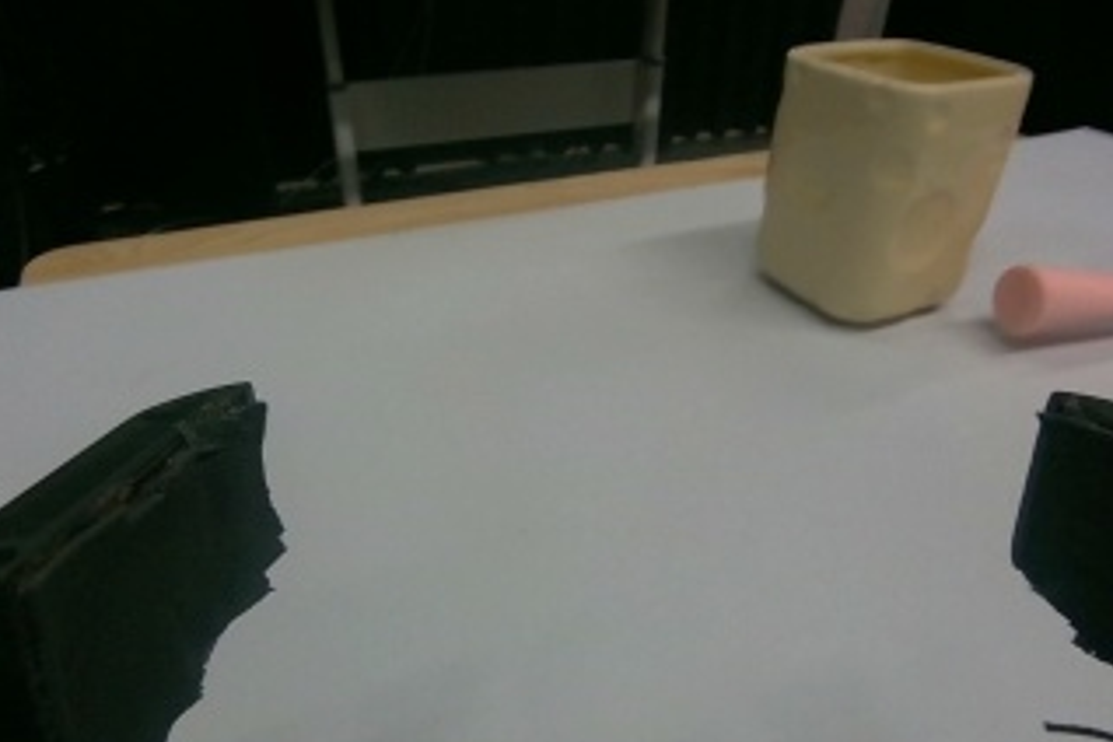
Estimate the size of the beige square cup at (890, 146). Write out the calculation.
True size ≈ 14.2 cm
Edge pixels: (847, 321), (916, 43)
Apparent size = √((916 − 847)² + (321 − 43)²) = 286 px
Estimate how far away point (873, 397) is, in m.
0.315
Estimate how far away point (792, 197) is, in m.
0.356
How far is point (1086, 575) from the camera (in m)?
0.082
